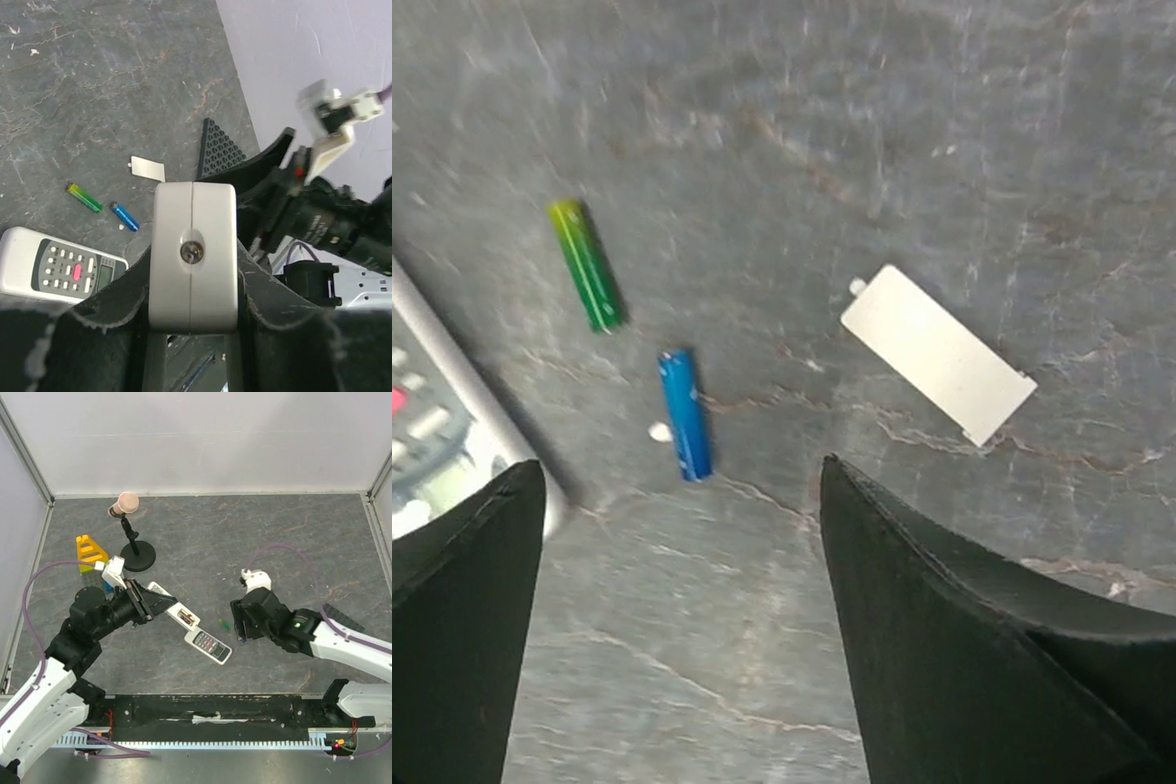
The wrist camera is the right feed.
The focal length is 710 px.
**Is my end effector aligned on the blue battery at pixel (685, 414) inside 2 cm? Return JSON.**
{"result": false}

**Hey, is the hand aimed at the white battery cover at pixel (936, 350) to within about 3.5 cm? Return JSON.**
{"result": false}

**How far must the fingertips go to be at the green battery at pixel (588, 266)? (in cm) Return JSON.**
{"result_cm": 9.9}

